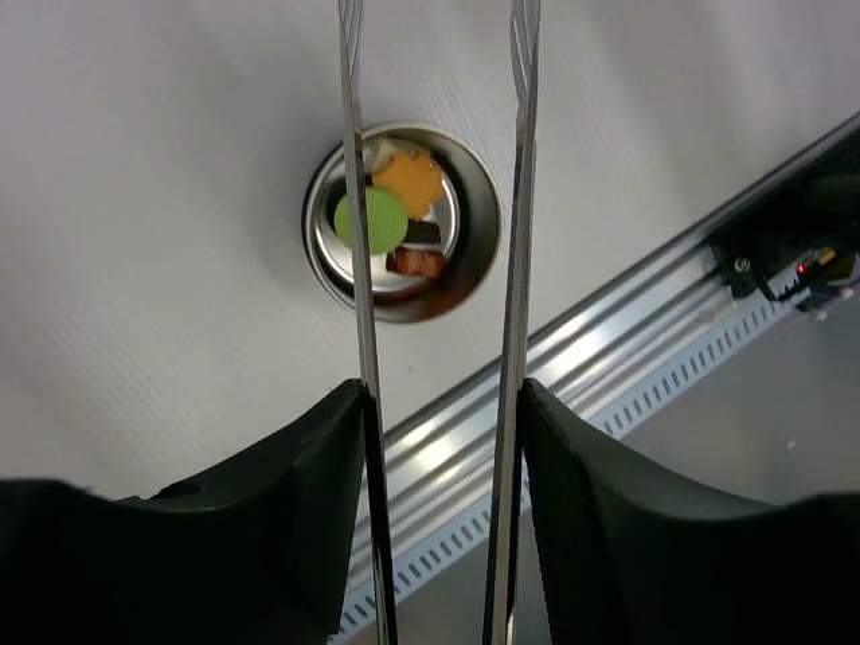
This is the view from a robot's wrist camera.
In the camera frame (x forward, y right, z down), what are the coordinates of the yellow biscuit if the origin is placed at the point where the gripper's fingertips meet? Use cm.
[17.2, -1.7, -11.0]
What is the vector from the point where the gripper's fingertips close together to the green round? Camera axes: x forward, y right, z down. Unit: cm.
[17.5, -3.2, -8.8]
